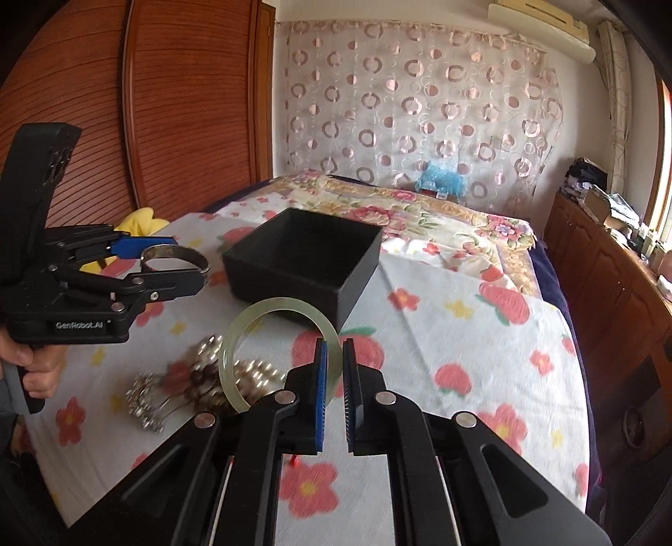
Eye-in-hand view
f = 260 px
Where along the depth axis is the wall panels seen at (190, 105), counting from the camera? No need to be exact.

The wall panels seen at (190, 105) sits about 0.75 m away.

What is the distance between the camera and the spot at (205, 330)? No need to be exact.

It's roughly 0.23 m from the lens.

What's the range from the camera to the bedsheet seen at (462, 336)? No need to be exact.

It's 0.24 m away.

